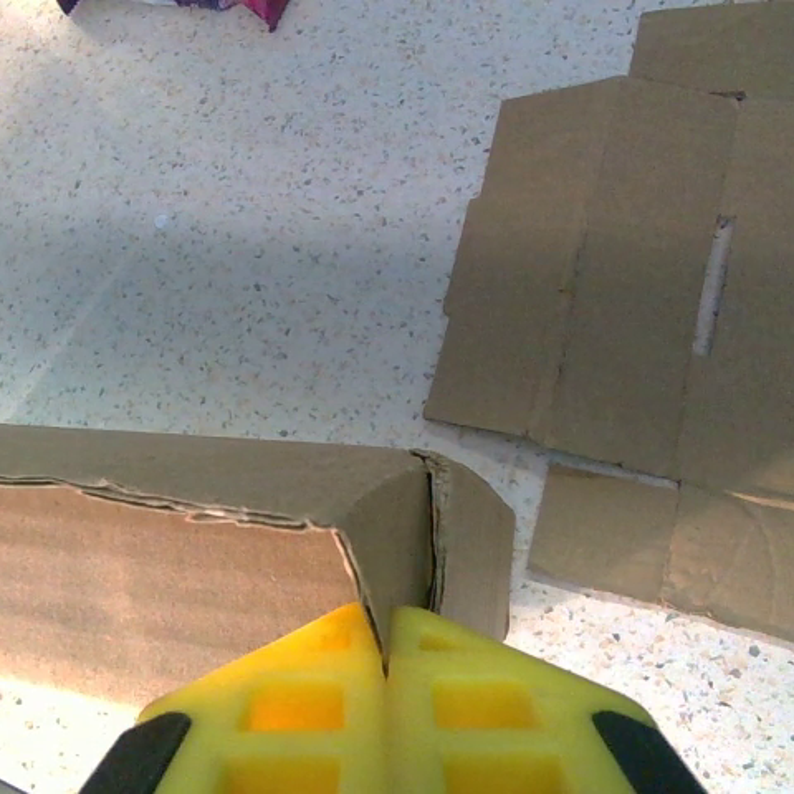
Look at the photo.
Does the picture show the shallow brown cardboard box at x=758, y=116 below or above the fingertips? above
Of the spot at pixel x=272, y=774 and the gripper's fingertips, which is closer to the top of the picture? the gripper's fingertips
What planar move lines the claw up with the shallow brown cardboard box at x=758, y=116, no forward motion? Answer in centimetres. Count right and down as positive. +15.5, -6.1
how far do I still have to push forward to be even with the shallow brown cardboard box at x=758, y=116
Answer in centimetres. 22.5
